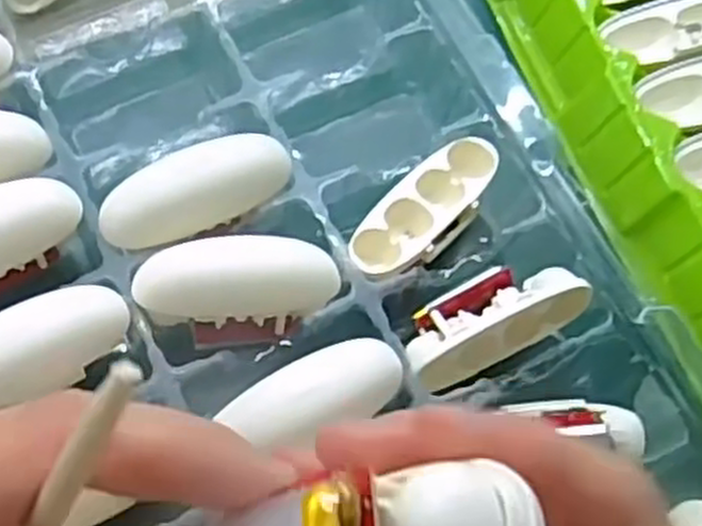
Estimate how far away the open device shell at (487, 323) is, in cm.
27.8
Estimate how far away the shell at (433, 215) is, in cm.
29.0
